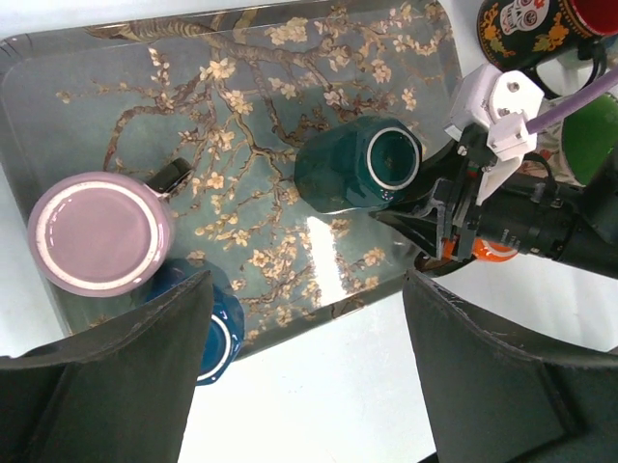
What is the remaining forward travel for the fingers to reach the pink mug? -> Approx. 75 mm
Please say if the pink mug is on the left or right of the tool. -> Left
